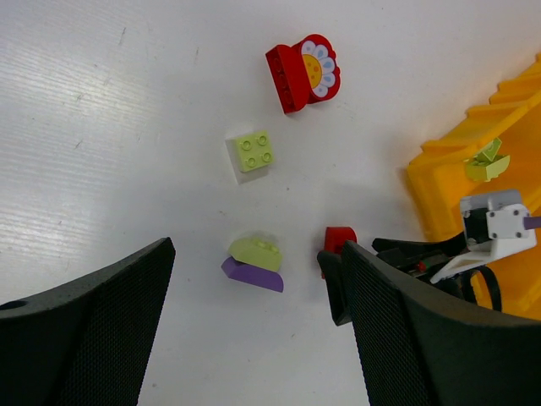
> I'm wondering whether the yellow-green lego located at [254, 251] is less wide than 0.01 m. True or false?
False
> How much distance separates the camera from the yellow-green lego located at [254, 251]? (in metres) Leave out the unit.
0.329
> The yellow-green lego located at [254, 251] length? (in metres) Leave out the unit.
0.055
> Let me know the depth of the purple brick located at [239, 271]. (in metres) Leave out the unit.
0.326
